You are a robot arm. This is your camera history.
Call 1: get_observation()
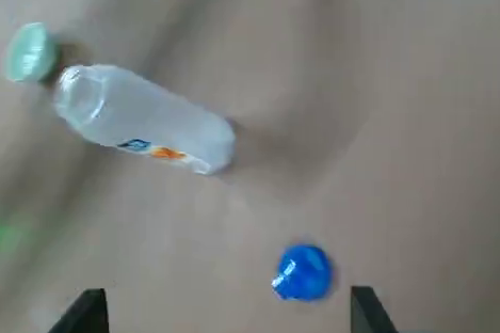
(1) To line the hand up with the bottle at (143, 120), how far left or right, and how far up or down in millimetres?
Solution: 115 to the left; 47 up
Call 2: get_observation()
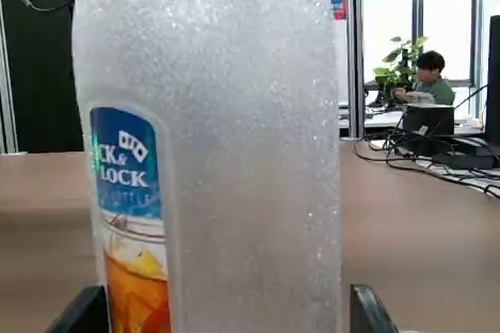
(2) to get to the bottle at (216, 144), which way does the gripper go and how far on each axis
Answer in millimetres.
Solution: 2 to the left; 59 up; 35 back
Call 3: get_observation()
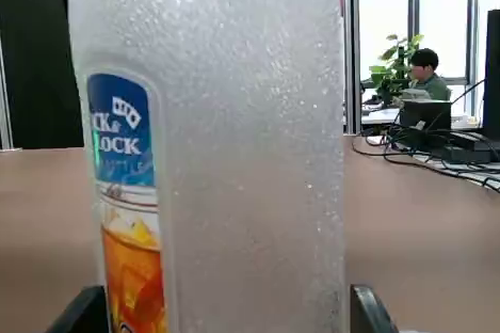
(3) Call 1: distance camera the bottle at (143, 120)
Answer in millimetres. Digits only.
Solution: 450
